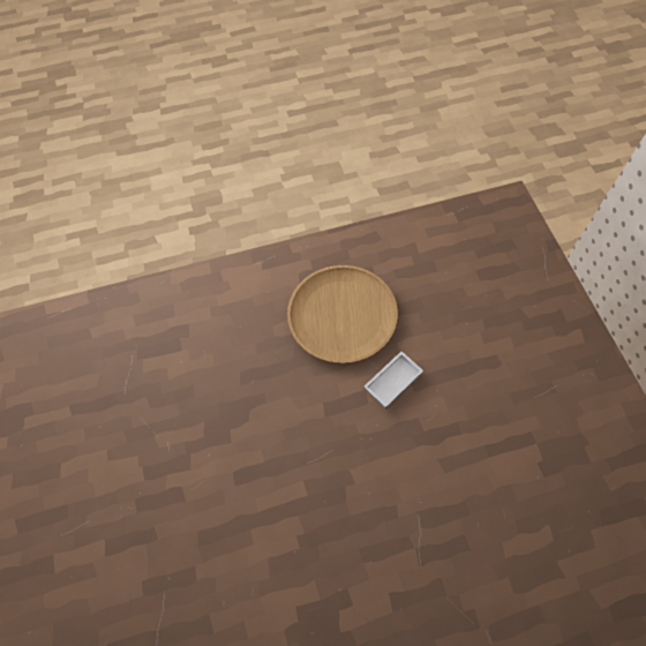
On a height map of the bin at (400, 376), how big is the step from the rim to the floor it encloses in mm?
10
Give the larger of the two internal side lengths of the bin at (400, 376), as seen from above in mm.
65
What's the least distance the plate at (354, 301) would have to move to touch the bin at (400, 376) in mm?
22
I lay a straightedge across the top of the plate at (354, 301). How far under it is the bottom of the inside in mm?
9
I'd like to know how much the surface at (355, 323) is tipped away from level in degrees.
0
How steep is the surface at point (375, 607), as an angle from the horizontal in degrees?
0
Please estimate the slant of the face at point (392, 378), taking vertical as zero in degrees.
90
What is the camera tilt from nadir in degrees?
27
